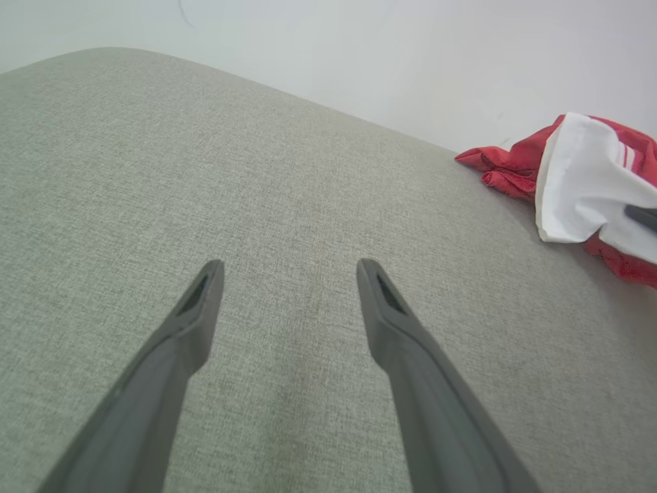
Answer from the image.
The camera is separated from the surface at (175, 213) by 7in.
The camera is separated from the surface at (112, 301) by 5in.
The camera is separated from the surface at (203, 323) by 3in.
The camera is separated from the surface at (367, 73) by 20in.
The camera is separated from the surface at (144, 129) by 9in.
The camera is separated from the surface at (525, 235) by 11in.
